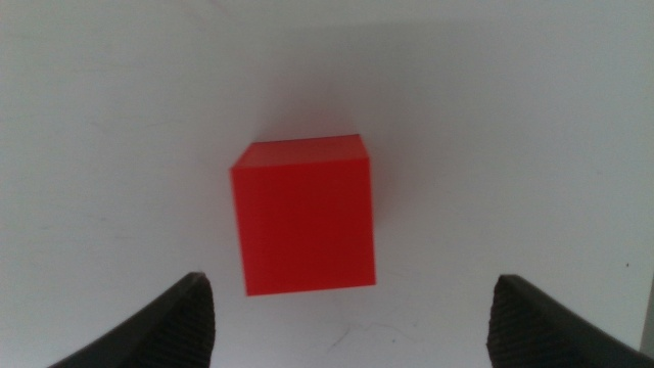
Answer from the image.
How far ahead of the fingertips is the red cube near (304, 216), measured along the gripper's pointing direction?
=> 4.6 cm
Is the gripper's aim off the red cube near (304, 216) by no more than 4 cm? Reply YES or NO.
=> YES
